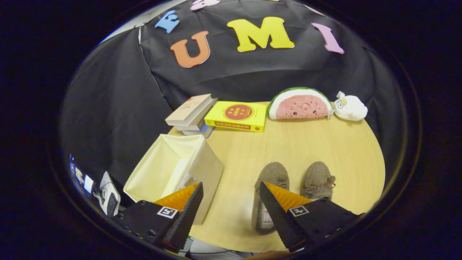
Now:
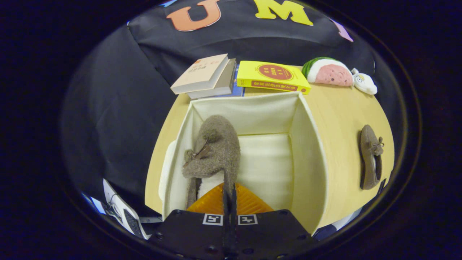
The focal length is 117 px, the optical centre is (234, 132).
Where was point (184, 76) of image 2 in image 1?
[176, 112]
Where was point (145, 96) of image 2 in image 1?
[154, 118]
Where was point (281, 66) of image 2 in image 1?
[248, 105]
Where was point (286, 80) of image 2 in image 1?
[242, 120]
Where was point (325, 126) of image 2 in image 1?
[262, 162]
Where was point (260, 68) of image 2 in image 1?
[227, 109]
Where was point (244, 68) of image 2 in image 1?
[215, 109]
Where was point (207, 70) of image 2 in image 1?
[188, 110]
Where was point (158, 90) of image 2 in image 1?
[165, 116]
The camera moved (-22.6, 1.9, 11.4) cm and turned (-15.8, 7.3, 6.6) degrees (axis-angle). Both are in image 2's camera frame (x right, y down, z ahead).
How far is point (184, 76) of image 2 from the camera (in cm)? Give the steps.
Same point in image 1: (176, 112)
Lens distortion: too large to triangulate
Depth by eye ≈ 36.7 cm
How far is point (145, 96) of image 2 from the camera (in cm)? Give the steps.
Same point in image 1: (154, 118)
Lens distortion: too large to triangulate
Depth by eye ≈ 57.9 cm
